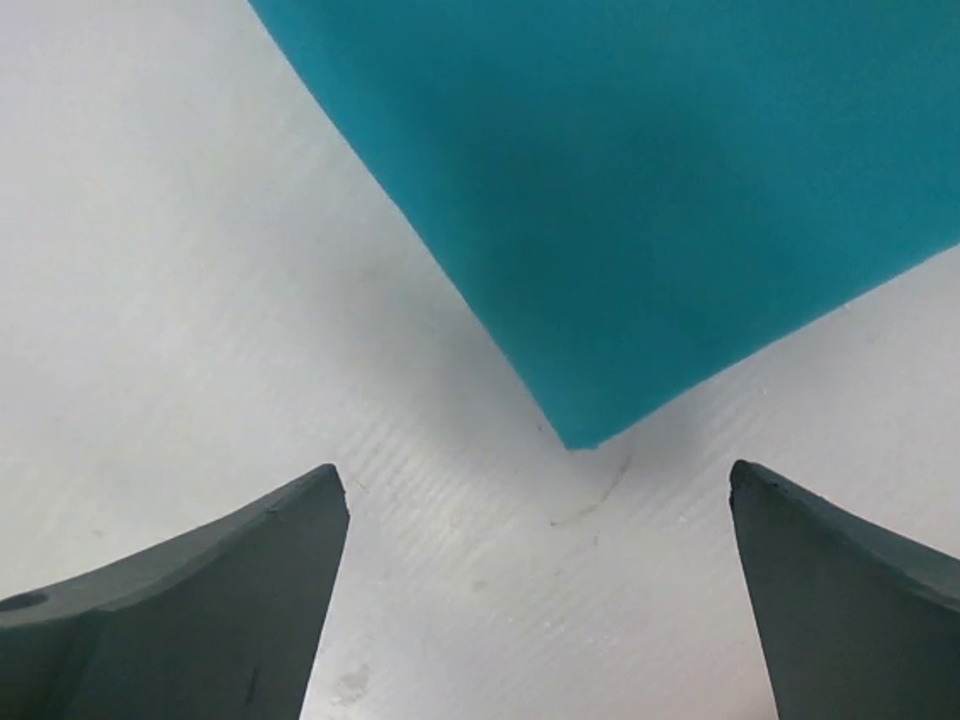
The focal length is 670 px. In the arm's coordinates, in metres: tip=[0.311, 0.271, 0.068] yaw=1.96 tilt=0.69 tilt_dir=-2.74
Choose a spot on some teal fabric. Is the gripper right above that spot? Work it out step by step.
Teal fabric: pixel (651, 177)
Spot straight below the gripper: (543, 426)
Gap right in the image ≈ 0.029 m
Gap up in the image ≈ 0.070 m
Image right, in the arm's axes = (cos(yaw), sin(yaw)) = (cos(1.96), sin(1.96)) = (-0.379, 0.925)
Image up, in the arm's axes = (-sin(yaw), cos(yaw)) = (-0.925, -0.379)
Move = gap right × image right + gap up × image up = 0.029 × (-0.379, 0.925) + 0.070 × (-0.925, -0.379) = (-0.076, 0.000) m
Goal = tip + move = (0.311, 0.271) + (-0.076, 0.000) = (0.235, 0.271) m
Distance to move = √((-0.076)² + 0.000²) = 0.076 m
Lined up (within 0.02 m)? 0.076 ≥ 0.02, so no
